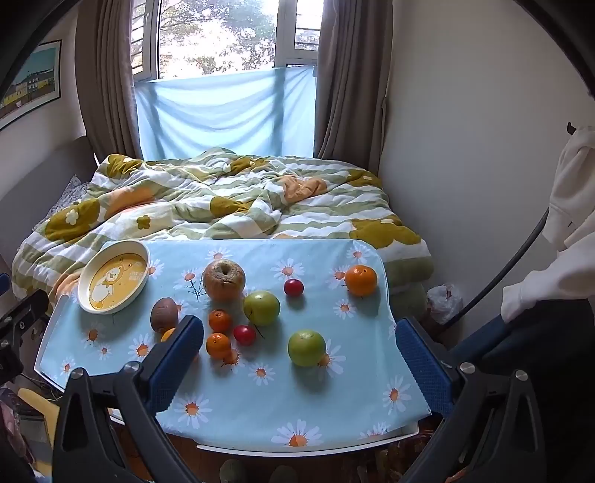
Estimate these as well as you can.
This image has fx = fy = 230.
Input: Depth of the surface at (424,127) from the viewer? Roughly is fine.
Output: about 81 centimetres
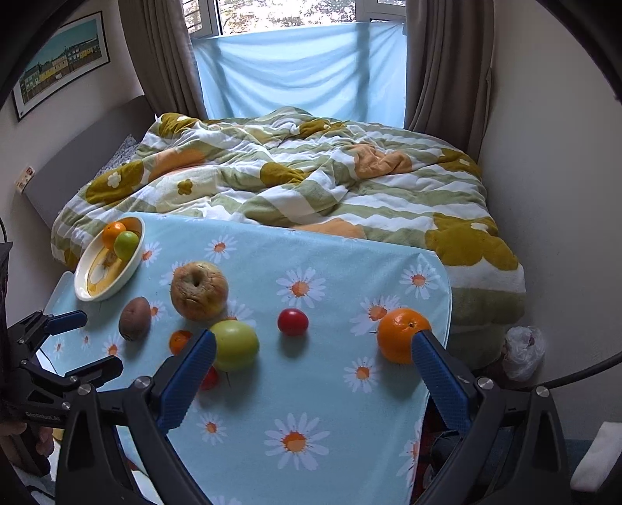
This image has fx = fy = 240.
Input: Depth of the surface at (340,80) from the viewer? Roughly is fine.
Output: about 106 centimetres
